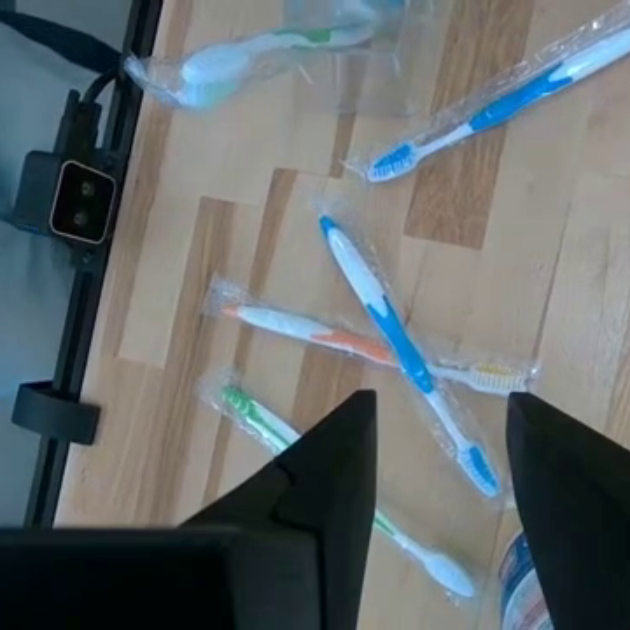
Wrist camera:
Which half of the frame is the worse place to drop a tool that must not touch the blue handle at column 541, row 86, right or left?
right
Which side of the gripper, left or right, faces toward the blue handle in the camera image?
right
